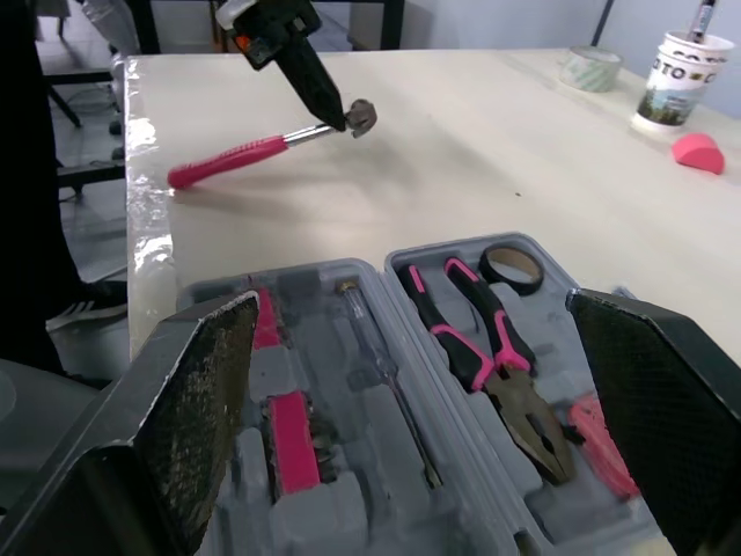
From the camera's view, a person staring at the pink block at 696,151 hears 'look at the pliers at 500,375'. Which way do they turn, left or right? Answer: left
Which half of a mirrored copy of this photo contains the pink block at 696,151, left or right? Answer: left
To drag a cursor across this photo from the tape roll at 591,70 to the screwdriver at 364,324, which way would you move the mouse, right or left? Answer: left
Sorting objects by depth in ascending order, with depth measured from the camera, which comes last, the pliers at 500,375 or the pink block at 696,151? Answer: the pink block
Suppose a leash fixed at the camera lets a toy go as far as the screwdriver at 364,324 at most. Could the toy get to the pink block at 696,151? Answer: no
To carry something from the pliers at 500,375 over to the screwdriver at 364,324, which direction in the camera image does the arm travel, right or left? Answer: left
